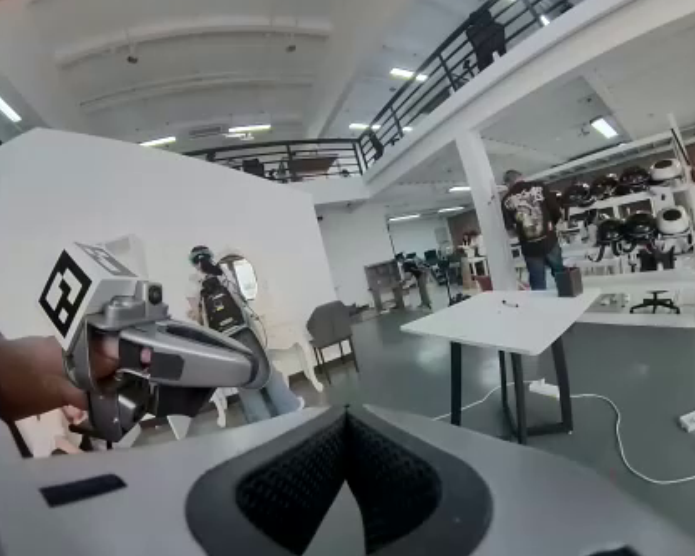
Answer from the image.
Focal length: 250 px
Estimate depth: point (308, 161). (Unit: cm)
It's roughly 464 cm from the lens.

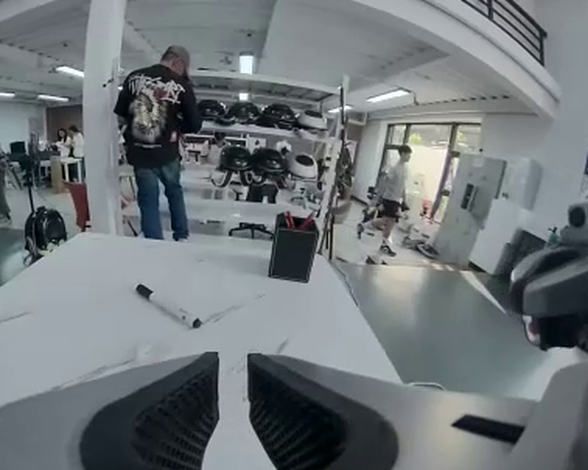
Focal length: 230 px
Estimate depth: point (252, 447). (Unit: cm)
It's roughly 19 cm from the lens.

